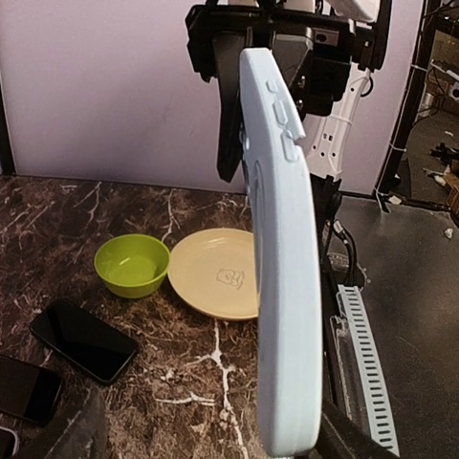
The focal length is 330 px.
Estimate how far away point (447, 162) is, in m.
3.13
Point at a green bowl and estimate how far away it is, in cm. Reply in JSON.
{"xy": [132, 262], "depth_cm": 51.4}
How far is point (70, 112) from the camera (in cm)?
73.6
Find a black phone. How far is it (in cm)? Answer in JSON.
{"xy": [82, 338], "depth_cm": 40.1}
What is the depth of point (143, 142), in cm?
76.7
